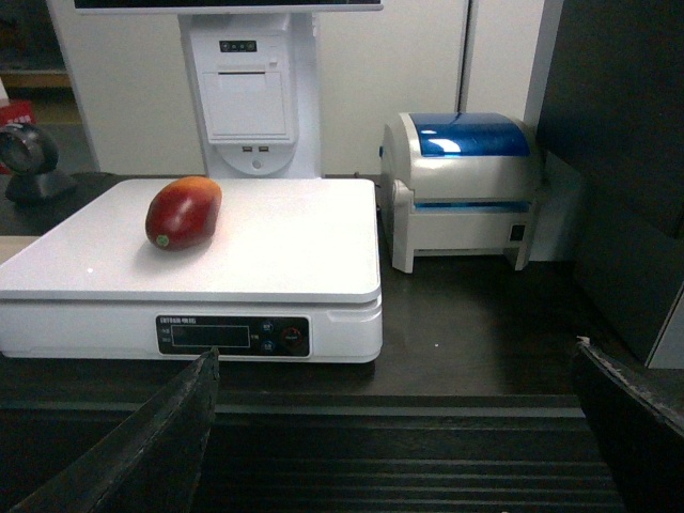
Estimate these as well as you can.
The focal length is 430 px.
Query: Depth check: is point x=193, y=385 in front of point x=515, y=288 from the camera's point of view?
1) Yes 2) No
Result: 1) Yes
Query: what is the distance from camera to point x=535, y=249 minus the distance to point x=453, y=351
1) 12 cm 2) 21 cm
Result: 1) 12 cm
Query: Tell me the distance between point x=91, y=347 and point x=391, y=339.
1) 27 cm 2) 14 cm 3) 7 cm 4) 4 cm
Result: 1) 27 cm
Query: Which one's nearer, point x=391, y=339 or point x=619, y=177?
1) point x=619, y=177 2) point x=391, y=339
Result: 1) point x=619, y=177
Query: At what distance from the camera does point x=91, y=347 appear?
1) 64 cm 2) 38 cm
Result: 2) 38 cm
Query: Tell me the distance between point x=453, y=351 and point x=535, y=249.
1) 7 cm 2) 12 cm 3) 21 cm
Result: 3) 21 cm
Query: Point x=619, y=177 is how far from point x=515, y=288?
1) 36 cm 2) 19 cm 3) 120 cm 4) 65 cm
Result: 2) 19 cm
